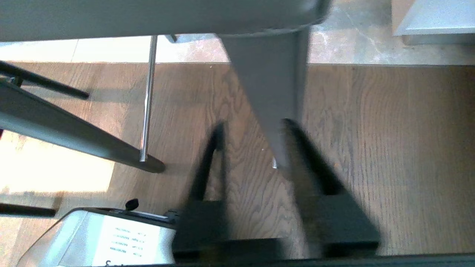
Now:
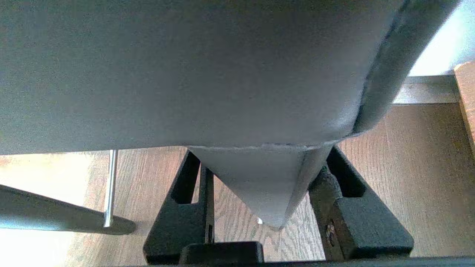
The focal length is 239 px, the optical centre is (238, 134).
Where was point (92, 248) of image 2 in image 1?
[130, 180]
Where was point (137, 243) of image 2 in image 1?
[166, 181]
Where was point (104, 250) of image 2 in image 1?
[139, 183]
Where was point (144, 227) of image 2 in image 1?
[173, 168]
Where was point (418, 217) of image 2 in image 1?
[427, 175]
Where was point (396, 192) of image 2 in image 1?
[409, 151]
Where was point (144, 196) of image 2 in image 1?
[173, 141]
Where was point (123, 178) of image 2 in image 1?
[155, 124]
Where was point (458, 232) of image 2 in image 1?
[465, 191]
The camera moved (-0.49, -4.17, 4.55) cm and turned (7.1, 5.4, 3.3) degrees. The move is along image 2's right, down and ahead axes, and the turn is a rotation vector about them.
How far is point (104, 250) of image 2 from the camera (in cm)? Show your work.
In image 1: (139, 183)
Lens distortion: small
With the camera's turn undone = (139, 183) rotated by (-7.1, -5.4, -3.3) degrees = (111, 225)
Parallax in y = 225 − 250 = -25 px
Pixels from centre = 225 − 134 = 91 px
Depth = (focal length × move down − pixels from centre × move ahead) ÷ parallax = (239 × (-4.17) − 91 × 4.55) ÷ (-25) = (-996.63 − 414.05) ÷ (-25) = -1410.68 ÷ (-25) = 56.4 cm
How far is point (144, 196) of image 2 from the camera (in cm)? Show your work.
In image 1: (173, 141)
Lens distortion: small
With the camera's turn undone = (173, 141) rotated by (-7.1, -5.4, -3.3) degrees = (148, 176)
Parallax in y = 176 − 196 = -20 px
Pixels from centre = 176 − 134 = 42 px
Depth = (focal length × move down − pixels from centre × move ahead) ÷ parallax = (239 × (-4.17) − 42 × 4.55) ÷ (-20) = (-996.63 − 191.1) ÷ (-20) = -1187.73 ÷ (-20) = 59.4 cm
